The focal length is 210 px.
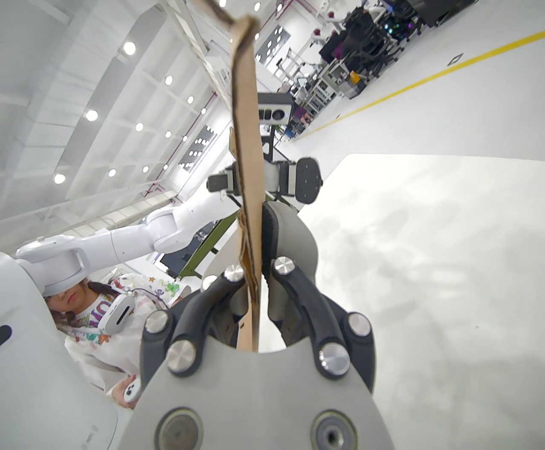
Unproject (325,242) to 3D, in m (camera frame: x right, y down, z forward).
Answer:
(0.125, 0.071, 0.460)

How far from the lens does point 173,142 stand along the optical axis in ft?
19.865

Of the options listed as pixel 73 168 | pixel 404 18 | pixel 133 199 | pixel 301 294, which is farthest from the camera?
pixel 133 199

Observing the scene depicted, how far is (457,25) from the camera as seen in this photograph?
159.2 cm

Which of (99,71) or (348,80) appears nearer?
(348,80)

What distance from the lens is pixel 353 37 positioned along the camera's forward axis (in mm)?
2128

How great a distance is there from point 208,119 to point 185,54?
1662 mm

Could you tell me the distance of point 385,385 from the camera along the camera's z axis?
198 millimetres

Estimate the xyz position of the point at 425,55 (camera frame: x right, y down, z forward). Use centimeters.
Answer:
(143.6, -144.0, 176.7)

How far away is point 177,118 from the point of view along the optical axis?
18.498ft

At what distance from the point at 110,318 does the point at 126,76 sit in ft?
15.761

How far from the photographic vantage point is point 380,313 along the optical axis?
0.841ft

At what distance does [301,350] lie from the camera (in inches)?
2.39

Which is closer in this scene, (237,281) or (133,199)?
(237,281)

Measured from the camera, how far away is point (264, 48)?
423.3cm

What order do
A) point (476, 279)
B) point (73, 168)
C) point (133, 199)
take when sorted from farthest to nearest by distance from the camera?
point (133, 199) → point (73, 168) → point (476, 279)

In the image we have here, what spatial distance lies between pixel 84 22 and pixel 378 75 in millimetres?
4182

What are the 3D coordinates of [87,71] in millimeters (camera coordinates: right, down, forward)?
(-3124, -2361, 3187)

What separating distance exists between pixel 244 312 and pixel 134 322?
3.099ft

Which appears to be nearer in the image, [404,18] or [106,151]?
[404,18]

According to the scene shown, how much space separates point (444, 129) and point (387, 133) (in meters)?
0.465

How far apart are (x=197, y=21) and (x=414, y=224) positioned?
17.625ft

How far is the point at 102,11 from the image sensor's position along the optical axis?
2.681 m
